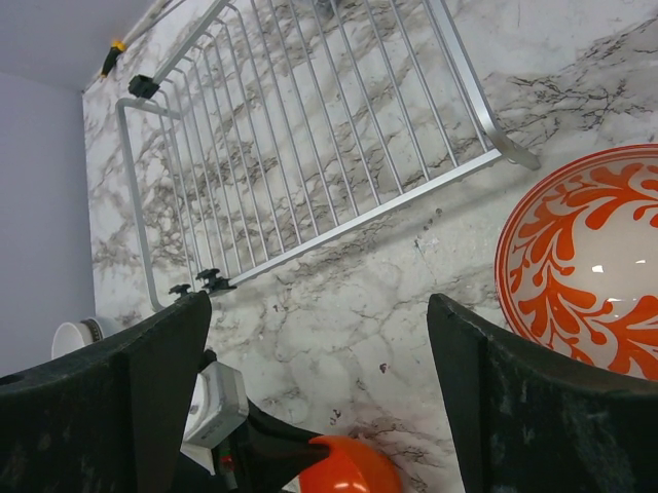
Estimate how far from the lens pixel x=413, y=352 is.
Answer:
about 36 centimetres
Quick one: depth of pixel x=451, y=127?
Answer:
about 34 centimetres
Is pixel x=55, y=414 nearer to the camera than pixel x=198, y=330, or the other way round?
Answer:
pixel x=55, y=414
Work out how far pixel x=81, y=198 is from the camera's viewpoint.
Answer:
about 85 centimetres
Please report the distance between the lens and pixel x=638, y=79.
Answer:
about 26 centimetres
